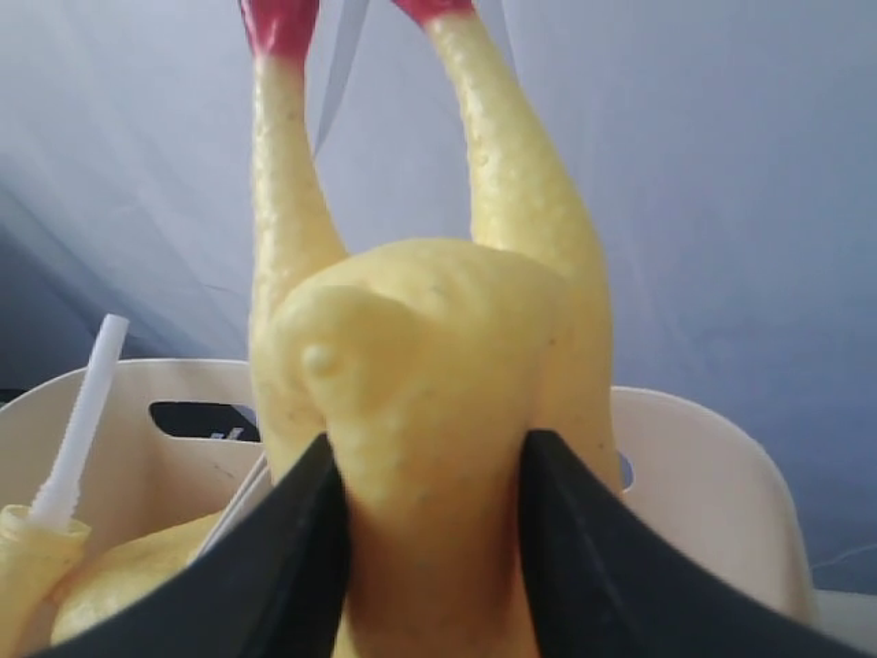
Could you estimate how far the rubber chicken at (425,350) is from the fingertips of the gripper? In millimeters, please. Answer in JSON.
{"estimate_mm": 29}
